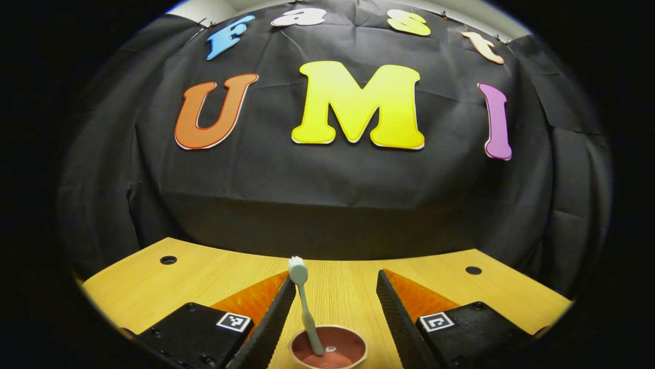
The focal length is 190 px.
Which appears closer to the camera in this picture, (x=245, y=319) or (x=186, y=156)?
(x=245, y=319)

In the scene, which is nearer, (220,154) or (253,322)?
(253,322)

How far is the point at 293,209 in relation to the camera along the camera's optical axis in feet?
1.27

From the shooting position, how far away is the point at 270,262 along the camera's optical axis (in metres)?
0.38

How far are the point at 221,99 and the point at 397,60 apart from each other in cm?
51.9

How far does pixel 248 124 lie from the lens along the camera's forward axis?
0.41m

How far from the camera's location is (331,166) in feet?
1.29

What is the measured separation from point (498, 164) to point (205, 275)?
80.5cm

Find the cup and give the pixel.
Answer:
[329,352]

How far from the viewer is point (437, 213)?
1.293ft

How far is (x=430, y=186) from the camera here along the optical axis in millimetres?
389

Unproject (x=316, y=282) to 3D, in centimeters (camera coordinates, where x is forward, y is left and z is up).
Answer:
(31.5, 2.5, -21.2)

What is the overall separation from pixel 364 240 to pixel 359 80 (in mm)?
447

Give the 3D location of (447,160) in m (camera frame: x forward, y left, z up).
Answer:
(0.387, -0.292, 0.071)

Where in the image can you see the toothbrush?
[309,322]

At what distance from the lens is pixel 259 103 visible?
1.365ft

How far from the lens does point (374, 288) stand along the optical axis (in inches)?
11.42

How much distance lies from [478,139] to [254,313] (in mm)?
586
